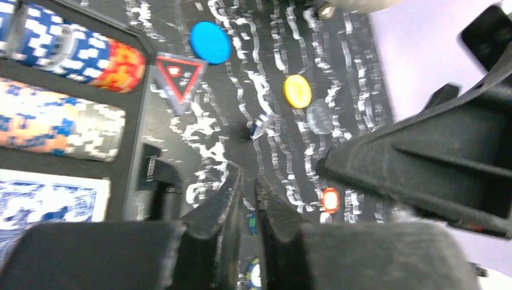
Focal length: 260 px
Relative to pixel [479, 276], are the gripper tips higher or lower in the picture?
Higher.

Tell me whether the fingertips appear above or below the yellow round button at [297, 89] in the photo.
Below.

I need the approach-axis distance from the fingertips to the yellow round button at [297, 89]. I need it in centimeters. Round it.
24 cm.

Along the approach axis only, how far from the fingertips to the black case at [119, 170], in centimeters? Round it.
2 cm.

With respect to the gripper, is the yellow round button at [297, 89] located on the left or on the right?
Right.

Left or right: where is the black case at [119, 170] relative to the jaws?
Left.

